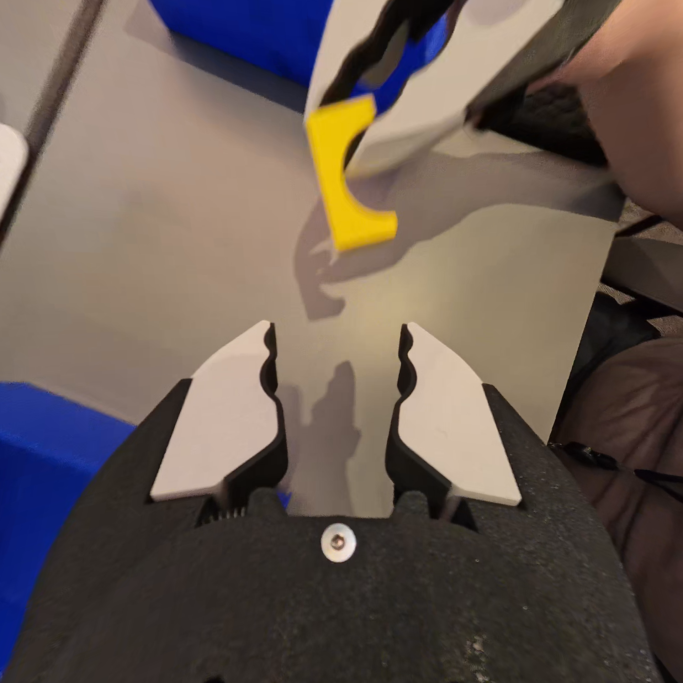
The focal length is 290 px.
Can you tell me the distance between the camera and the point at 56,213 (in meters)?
0.289

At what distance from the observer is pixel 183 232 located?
290 mm

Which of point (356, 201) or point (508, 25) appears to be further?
point (356, 201)

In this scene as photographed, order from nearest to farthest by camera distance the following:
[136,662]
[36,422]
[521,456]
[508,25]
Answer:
[136,662], [521,456], [508,25], [36,422]

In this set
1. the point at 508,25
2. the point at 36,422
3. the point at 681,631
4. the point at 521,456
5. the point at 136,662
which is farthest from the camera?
the point at 681,631

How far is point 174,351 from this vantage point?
28.4 cm

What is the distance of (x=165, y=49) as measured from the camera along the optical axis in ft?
0.978

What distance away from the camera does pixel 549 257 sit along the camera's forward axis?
29.4cm

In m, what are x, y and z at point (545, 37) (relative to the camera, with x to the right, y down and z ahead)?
(0.073, -0.109, 0.103)

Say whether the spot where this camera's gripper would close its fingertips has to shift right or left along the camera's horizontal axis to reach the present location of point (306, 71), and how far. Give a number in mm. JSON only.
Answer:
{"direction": "left", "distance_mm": 33}

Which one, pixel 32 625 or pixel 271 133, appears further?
pixel 271 133

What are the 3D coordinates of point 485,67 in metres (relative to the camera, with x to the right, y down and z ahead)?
(0.055, -0.105, 0.110)

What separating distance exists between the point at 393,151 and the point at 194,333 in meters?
0.244

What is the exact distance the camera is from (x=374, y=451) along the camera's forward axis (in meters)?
0.282

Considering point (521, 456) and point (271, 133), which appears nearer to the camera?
point (521, 456)

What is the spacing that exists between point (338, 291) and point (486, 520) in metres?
0.251

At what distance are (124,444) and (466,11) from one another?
0.182m

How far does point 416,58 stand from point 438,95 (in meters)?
0.162

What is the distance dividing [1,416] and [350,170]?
10.99 inches

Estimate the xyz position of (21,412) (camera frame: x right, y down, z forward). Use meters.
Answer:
(-0.239, 0.053, 0.214)

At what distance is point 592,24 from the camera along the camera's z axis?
0.323 ft

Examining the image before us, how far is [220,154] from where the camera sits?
294mm

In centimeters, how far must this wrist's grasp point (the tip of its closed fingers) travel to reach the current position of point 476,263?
21.6

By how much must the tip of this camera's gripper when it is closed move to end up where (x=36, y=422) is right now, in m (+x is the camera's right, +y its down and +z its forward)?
(-0.220, 0.066, 0.063)

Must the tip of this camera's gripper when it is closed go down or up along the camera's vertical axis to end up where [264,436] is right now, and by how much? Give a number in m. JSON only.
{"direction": "down", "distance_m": 0.032}

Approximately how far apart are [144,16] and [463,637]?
0.512m

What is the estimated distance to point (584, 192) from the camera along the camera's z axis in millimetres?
298
